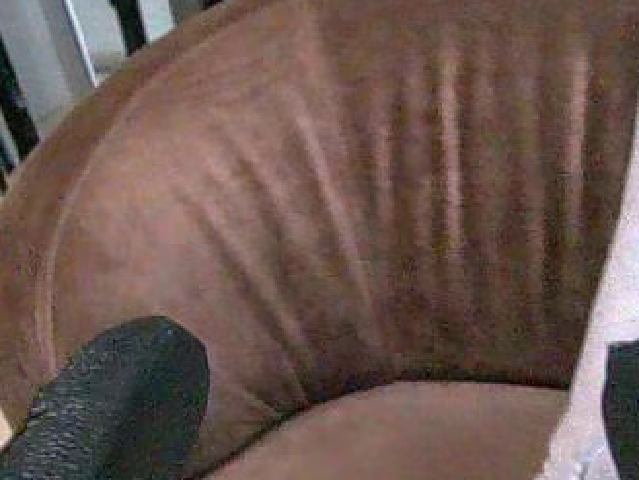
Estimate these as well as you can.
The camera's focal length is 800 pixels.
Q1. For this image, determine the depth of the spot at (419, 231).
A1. I'd estimate 26.4 inches.

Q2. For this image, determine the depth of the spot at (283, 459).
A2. I'd estimate 26.0 inches.

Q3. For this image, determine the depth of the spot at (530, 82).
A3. I'd estimate 25.0 inches.

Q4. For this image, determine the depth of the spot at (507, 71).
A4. I'd estimate 25.2 inches.

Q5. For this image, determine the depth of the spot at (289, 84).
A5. I'd estimate 26.4 inches.

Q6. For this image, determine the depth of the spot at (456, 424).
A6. I'd estimate 26.0 inches.

